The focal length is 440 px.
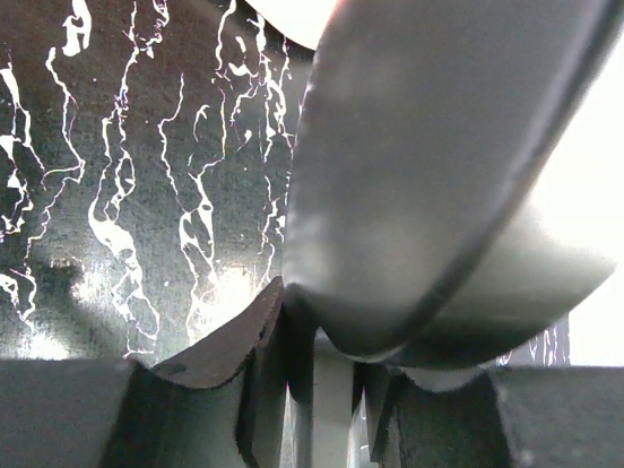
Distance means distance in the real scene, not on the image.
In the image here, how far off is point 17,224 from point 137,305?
77 mm

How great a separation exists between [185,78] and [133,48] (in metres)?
0.036

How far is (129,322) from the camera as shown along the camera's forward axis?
0.873ft

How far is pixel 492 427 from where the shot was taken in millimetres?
33

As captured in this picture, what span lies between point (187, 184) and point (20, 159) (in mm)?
93

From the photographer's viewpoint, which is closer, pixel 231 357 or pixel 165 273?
pixel 231 357

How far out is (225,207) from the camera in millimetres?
313

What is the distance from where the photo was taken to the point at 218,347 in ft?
0.280

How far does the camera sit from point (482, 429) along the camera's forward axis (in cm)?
3.5

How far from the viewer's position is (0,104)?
0.748 feet

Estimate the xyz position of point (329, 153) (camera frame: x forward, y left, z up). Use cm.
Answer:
(9.2, -0.4, 1.7)

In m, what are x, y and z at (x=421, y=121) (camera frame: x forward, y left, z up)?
(0.065, -0.016, 0.017)

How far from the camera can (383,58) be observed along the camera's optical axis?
0.244 feet

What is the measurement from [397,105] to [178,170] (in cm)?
24.3

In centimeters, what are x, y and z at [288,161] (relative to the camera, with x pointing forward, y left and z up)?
(35.4, 1.8, 5.8)

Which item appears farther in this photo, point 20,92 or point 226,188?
point 226,188

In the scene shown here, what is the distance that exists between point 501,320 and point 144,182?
0.255 meters

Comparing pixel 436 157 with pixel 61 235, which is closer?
pixel 436 157

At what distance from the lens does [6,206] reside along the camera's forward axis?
228mm

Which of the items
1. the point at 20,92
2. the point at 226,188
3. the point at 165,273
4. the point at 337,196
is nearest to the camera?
the point at 337,196

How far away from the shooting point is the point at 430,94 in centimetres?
6.3

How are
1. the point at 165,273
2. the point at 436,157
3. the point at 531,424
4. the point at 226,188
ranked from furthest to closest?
the point at 226,188, the point at 165,273, the point at 436,157, the point at 531,424
